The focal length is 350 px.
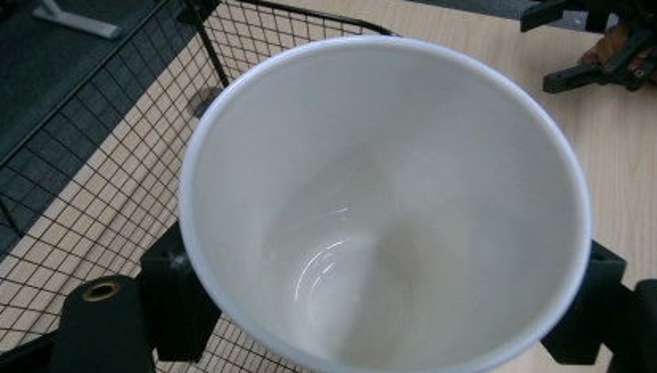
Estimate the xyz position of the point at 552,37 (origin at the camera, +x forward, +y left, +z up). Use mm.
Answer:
(419, -275, 183)

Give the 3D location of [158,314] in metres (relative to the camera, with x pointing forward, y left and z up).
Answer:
(0.069, 0.034, -0.026)

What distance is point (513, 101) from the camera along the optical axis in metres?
0.061

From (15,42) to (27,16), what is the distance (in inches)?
6.72

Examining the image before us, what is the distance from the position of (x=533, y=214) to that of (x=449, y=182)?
0.023 meters

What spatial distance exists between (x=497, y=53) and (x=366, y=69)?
41.9 cm

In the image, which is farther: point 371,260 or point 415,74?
point 371,260

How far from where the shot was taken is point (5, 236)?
0.970 metres

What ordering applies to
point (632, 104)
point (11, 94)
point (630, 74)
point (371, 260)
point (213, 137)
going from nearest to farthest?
point (213, 137) < point (371, 260) < point (630, 74) < point (632, 104) < point (11, 94)

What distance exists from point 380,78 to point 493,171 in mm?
31

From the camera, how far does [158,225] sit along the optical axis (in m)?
0.336

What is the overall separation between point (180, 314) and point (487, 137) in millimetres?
71

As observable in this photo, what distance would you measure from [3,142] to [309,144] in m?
1.623

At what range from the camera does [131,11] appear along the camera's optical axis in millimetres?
1588

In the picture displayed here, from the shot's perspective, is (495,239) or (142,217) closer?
(495,239)

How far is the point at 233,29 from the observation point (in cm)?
47.3

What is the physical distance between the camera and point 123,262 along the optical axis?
0.318 meters

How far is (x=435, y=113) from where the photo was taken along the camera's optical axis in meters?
0.075

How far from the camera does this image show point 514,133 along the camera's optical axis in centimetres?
6.4

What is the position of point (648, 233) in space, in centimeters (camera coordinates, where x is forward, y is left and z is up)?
(29.6, -27.8, -4.1)

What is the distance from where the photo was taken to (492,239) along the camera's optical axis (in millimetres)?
76

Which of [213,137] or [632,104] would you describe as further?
[632,104]

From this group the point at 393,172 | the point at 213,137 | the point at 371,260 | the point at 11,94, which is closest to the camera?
the point at 213,137
